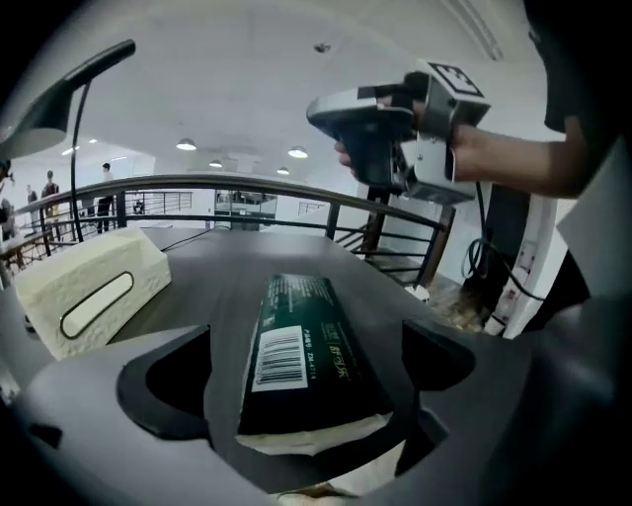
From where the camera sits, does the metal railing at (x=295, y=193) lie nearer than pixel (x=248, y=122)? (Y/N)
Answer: Y
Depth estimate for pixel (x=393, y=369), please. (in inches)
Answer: 5.6
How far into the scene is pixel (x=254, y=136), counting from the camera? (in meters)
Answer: 3.935
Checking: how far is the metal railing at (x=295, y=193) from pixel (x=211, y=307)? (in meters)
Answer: 0.780
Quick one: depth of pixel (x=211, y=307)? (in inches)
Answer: 8.0
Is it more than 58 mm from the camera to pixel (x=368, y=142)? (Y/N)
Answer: Y
